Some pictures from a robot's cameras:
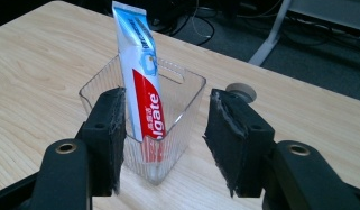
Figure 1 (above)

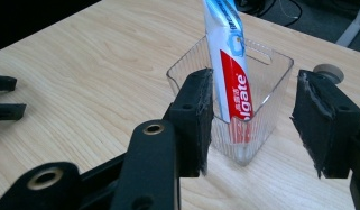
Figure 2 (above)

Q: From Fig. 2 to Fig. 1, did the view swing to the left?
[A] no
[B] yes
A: A
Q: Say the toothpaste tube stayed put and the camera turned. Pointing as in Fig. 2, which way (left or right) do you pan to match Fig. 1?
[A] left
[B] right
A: B
